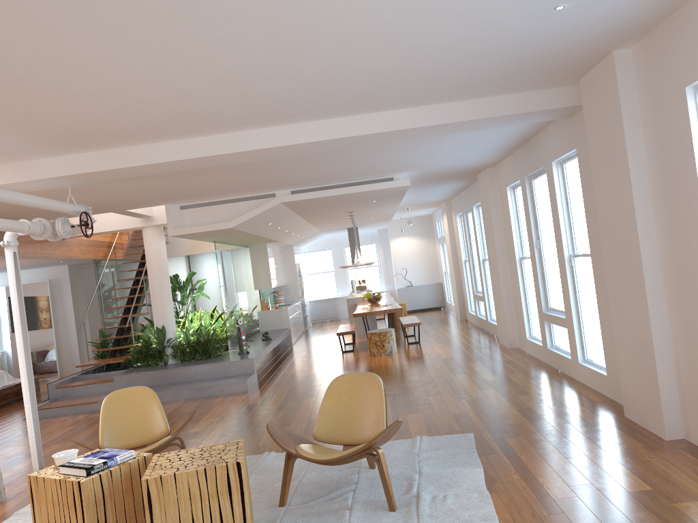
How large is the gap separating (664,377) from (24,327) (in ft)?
17.8

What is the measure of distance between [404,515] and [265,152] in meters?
3.26

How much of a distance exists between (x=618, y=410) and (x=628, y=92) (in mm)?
2630

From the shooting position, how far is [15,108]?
3.87 m

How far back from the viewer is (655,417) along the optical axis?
441 centimetres

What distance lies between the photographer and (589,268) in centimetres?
589

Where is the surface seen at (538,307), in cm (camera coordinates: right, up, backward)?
(238, -58, -761)

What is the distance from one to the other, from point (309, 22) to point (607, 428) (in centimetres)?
373

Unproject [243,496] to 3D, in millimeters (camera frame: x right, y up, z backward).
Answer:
(-589, -1305, -3360)

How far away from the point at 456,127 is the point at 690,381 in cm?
274

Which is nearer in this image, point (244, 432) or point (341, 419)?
point (341, 419)

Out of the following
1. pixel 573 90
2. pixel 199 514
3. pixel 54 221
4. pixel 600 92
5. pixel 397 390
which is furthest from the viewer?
pixel 397 390

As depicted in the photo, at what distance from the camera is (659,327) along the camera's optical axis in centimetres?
428

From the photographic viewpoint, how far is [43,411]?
8351 millimetres

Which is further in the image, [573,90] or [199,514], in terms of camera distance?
[573,90]

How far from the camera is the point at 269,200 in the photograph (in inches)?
335

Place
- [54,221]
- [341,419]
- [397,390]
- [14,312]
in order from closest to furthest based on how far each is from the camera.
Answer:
1. [341,419]
2. [14,312]
3. [54,221]
4. [397,390]

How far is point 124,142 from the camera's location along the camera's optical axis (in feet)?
16.7

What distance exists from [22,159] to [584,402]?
17.9ft

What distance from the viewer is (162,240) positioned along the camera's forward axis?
9.66 meters

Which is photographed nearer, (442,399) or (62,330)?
(442,399)

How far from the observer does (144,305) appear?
493 inches

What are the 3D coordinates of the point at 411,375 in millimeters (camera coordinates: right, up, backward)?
(816, -1495, -7913)
